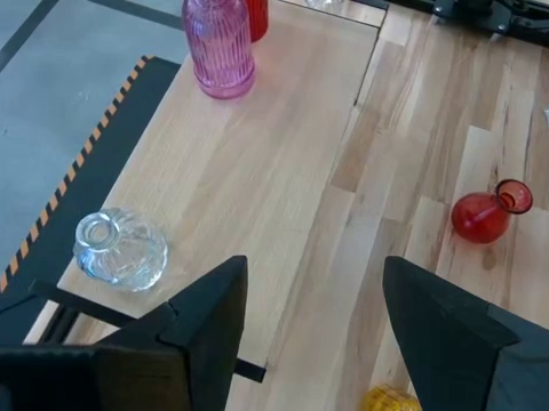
If the yellow vase seen at x=384, y=393 were shoved sideways into the round red vase seen at x=482, y=212, which side of the yellow vase seen at x=384, y=393 would take the hit, right or left, as the camera sees it?
Answer:
right
If the image were mistakenly rotated 180 degrees, which side of centre would the round red vase seen at x=482, y=212 land on, right or left?
Answer:
left
Scanning this photo from bottom to top, which of the pink ribbed vase seen at x=214, y=17 or the yellow vase seen at x=384, y=393 do you reach last?
Answer:
the pink ribbed vase
Suppose the picture is reflected across a vertical line. Would the pink ribbed vase seen at x=214, y=17 then sit to the left or right of the yellow vase seen at x=384, y=393?
Answer:
right
To measure how far the pink ribbed vase seen at x=214, y=17 is from the gripper, holding the tape's zero end at the gripper, which way would the tape run as seen from the camera, right or left?
Answer:
left
